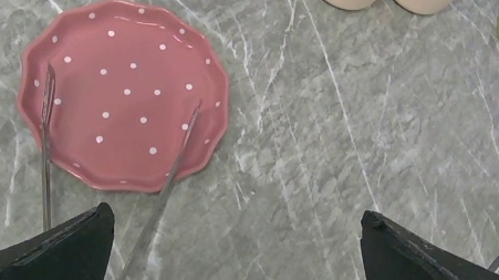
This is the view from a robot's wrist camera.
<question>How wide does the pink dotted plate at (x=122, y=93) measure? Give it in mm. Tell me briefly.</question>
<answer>192 mm or so.</answer>
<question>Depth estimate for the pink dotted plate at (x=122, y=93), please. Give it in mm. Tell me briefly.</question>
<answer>The pink dotted plate at (x=122, y=93) sits about 425 mm away.</answer>
